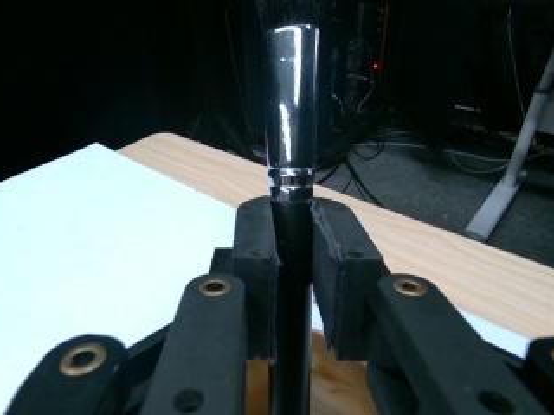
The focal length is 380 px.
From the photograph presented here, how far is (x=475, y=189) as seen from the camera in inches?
60.32

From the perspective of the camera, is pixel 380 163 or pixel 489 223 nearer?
pixel 489 223

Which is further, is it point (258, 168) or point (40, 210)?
point (258, 168)

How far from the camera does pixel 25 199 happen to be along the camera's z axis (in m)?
0.38

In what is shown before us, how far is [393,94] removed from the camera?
6.208 ft

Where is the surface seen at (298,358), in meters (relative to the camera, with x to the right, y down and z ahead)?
(0.005, 0.037, 0.093)

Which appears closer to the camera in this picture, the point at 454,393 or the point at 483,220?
the point at 454,393

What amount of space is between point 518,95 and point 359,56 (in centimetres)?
68.6

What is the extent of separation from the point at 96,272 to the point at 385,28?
1749mm

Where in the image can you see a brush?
(291,104)

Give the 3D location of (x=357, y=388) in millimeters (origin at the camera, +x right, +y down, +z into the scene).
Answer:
(31, 70, 147)

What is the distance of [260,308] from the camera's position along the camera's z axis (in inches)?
2.88

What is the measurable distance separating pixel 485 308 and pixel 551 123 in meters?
1.35

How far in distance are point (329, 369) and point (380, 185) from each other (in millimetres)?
1500

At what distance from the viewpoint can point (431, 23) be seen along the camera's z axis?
63.62 inches

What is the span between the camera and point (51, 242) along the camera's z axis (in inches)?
12.65

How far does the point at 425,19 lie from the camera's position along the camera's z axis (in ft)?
5.33

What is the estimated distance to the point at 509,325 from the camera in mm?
259
